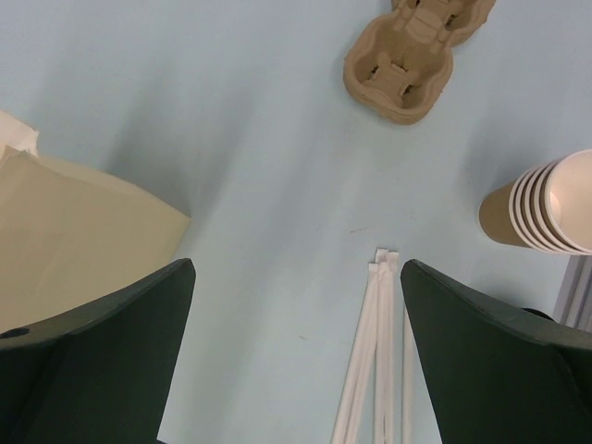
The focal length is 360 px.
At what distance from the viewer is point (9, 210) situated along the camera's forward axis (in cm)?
16.4

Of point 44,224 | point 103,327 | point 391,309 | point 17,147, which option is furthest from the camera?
point 391,309

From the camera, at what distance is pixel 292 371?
0.411 m

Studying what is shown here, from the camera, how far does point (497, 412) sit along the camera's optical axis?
0.260 feet

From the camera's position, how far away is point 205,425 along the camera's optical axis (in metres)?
0.405

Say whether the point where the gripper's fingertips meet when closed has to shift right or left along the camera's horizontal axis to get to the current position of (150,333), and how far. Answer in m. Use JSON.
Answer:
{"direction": "left", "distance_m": 0.043}

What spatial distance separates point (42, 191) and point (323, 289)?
302 mm

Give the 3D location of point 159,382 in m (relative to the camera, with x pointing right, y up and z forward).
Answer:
(-0.045, -0.051, 0.115)

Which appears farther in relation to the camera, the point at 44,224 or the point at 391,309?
the point at 391,309

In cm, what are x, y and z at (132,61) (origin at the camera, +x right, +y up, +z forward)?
(-20.4, 19.9, 43.7)

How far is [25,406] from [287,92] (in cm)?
42.4

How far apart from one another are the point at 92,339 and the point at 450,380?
0.094 meters

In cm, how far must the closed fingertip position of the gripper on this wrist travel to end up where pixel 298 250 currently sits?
27.4

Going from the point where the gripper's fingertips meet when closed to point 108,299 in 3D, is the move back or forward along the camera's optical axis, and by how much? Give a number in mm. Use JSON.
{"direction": "back", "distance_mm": 50}

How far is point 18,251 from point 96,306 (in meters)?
0.123

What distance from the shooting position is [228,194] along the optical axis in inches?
16.78

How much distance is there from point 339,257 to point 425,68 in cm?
23.9

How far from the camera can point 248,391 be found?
0.409m

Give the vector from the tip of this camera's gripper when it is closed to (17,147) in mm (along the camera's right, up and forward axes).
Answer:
(-132, 53, 18)

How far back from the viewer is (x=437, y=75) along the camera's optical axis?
38.5 centimetres

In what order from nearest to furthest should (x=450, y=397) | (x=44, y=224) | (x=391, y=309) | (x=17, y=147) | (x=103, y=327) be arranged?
(x=103, y=327) → (x=450, y=397) → (x=17, y=147) → (x=44, y=224) → (x=391, y=309)

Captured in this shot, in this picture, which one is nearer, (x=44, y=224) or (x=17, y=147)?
(x=17, y=147)

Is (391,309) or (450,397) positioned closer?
(450,397)

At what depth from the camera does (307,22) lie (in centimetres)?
44.8

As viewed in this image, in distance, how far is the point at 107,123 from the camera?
43.0 cm

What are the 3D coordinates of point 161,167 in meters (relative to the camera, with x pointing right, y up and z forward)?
(-0.164, 0.067, 0.427)

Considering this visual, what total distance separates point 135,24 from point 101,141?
0.153 metres
